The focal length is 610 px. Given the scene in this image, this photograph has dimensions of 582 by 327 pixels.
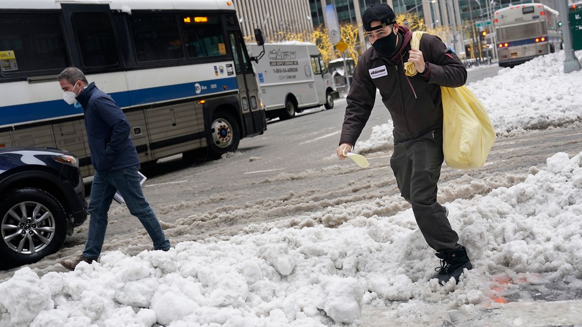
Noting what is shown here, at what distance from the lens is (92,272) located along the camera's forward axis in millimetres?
4293

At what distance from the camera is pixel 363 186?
8.30 m

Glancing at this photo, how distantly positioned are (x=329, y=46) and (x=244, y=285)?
67.8 meters

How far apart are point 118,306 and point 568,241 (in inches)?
124

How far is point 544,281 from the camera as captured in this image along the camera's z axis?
4090 millimetres

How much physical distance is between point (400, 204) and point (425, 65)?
3003 millimetres

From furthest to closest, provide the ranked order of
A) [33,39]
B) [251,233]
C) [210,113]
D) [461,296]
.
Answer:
[210,113] → [33,39] → [251,233] → [461,296]

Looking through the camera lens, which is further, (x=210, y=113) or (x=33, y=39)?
(x=210, y=113)

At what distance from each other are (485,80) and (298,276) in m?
17.0

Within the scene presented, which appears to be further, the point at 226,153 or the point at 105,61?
the point at 226,153

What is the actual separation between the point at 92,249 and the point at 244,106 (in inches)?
374

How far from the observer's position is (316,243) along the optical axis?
493 cm

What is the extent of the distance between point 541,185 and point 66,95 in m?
4.52

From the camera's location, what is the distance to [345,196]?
792 cm

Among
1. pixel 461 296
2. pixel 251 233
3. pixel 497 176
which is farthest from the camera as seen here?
pixel 497 176

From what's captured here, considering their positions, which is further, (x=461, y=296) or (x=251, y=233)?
(x=251, y=233)

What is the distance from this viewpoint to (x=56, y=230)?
676 centimetres

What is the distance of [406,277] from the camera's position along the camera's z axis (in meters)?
4.33

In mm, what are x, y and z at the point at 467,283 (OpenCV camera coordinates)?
(1193, 815, 4148)

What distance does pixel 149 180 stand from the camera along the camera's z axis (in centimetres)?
1254

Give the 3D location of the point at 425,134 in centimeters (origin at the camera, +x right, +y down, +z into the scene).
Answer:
(97, -21, 442)

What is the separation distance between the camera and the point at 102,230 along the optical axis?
5.97 metres

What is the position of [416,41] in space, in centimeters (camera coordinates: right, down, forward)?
(88, -85, 427)
